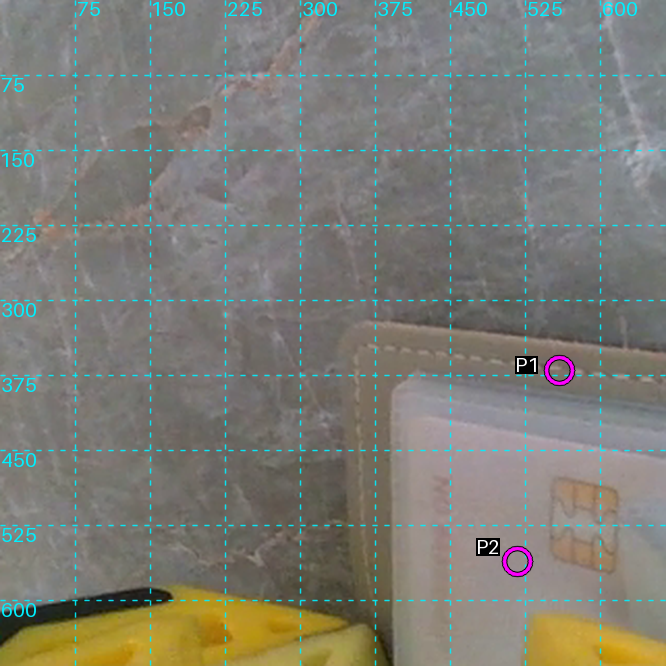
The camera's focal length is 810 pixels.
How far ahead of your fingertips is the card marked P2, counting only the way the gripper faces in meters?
0.017 m
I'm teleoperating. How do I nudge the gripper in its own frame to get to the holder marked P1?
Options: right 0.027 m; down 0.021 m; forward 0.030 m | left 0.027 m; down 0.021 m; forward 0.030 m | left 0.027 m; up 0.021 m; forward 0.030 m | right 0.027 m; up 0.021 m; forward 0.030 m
right 0.027 m; up 0.021 m; forward 0.030 m
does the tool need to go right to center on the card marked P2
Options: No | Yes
Yes
